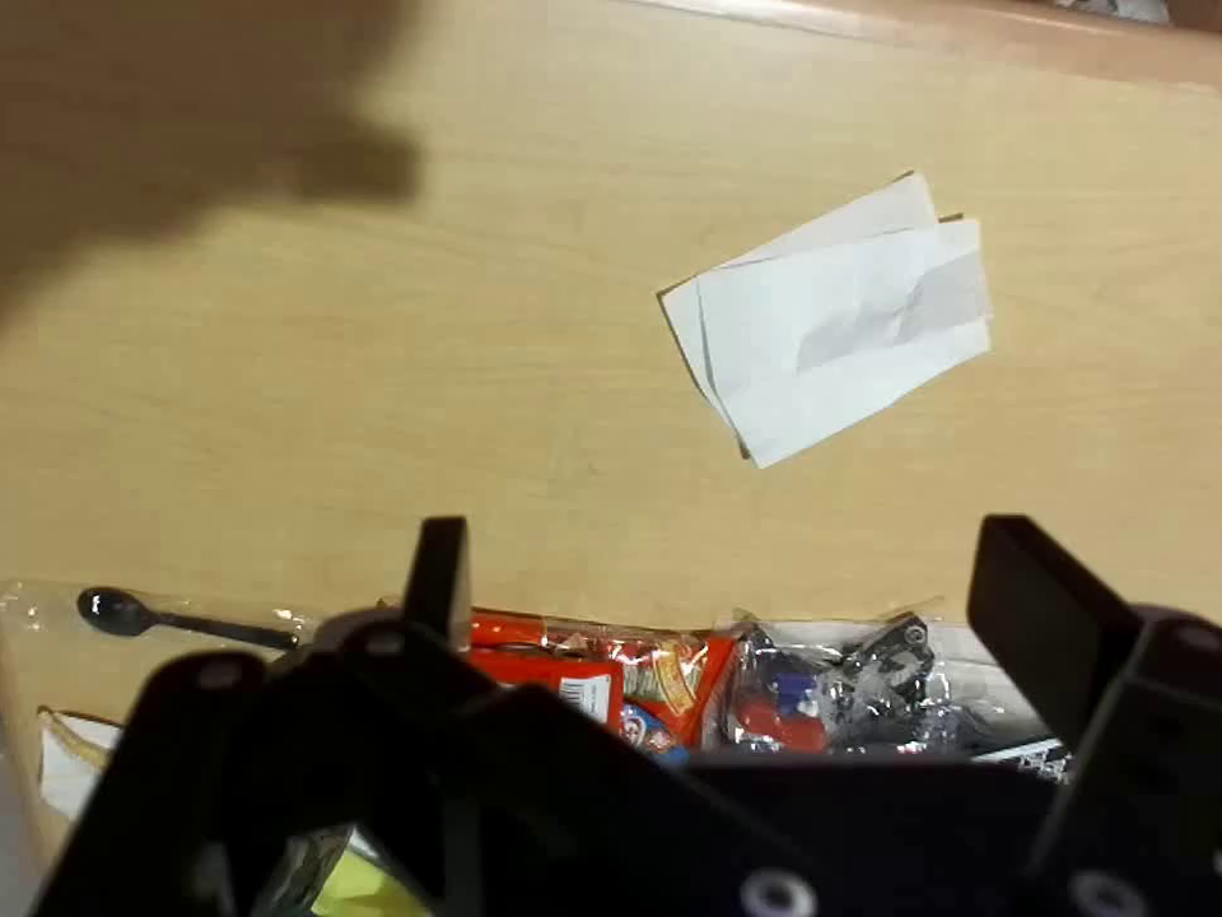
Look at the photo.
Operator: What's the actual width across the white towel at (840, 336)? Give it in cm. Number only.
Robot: 16.9
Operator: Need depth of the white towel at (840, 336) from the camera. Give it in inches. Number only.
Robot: 20.9
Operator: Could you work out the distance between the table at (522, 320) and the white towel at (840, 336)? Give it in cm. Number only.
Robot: 18.1
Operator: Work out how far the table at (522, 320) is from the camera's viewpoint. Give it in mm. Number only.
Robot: 511
